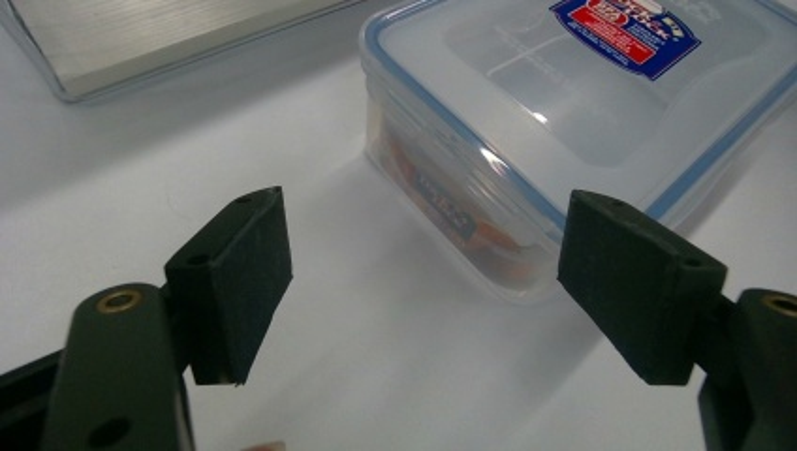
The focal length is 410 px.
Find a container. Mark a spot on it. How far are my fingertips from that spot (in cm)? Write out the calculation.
Where the fingertips would meet: at (416, 208), depth ≈ 10.8 cm
Container: at (540, 98), depth ≈ 13.9 cm
Forward = object depth - fingertip depth = 13.9 - 10.8 = 3.1 cm
Right of the fingertips ≈ 4.4 cm
Down from the fingertips ≈ -3.9 cm
Straight-line distance = √(forward² + right² + down²) = √(3.1² + 4.4² + (-3.9)²) = 6.6 cm
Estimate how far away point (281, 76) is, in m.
0.225
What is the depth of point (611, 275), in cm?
8.8
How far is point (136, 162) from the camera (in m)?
0.184
